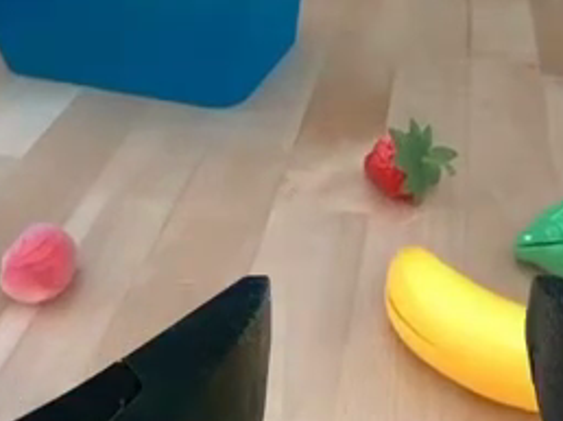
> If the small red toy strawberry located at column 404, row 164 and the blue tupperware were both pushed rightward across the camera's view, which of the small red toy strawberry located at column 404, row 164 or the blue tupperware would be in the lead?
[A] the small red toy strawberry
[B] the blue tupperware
[A] the small red toy strawberry
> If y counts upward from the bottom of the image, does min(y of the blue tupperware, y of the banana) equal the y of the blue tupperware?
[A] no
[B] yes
[A] no
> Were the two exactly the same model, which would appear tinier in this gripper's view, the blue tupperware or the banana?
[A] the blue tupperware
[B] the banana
[A] the blue tupperware
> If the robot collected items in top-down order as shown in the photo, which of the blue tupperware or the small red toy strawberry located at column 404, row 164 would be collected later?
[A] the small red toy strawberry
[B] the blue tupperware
[A] the small red toy strawberry
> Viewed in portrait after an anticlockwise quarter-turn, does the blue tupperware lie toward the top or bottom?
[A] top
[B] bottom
[B] bottom
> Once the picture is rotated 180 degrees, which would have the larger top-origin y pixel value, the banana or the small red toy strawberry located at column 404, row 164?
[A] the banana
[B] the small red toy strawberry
[B] the small red toy strawberry
